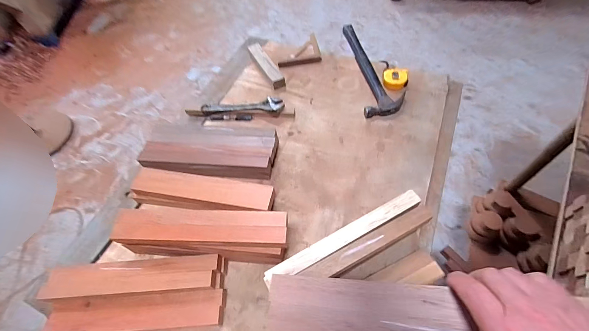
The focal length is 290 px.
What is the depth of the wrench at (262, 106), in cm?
83.3
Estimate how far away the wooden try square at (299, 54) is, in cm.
98.6
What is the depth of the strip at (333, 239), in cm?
53.8
